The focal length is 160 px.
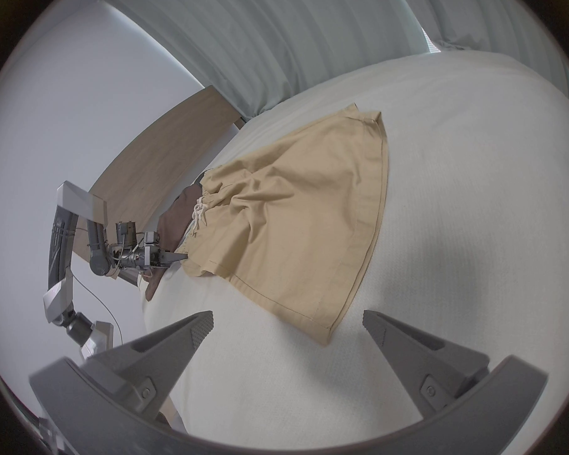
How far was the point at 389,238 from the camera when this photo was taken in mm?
122

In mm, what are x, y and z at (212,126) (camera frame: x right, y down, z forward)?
(-545, -771, 1051)

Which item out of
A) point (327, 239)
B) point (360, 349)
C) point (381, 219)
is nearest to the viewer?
point (360, 349)

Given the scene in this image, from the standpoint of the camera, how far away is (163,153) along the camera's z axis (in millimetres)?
824

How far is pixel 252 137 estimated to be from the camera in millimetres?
680

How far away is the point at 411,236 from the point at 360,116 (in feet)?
0.494

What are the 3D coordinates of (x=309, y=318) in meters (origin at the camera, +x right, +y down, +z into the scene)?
(0.021, 0.077, 0.125)

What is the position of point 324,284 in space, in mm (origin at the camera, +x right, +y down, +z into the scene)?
(36, 51, 135)

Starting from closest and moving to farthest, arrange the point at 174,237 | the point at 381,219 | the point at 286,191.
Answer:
1. the point at 381,219
2. the point at 286,191
3. the point at 174,237

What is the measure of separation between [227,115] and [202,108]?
8.55 inches

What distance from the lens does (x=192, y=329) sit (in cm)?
6.9

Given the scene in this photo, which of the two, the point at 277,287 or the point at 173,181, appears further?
the point at 173,181

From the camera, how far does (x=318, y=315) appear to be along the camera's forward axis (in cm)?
12.2

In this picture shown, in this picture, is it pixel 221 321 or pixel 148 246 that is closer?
pixel 221 321

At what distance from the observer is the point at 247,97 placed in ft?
3.511

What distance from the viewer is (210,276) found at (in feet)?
0.831

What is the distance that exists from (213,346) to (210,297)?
77 millimetres

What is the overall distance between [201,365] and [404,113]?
0.486 metres

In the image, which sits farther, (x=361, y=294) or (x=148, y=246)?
(x=148, y=246)

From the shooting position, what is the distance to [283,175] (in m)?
0.225

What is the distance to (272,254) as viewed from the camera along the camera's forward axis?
0.190m

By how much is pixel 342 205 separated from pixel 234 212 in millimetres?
201

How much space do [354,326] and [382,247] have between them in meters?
0.067
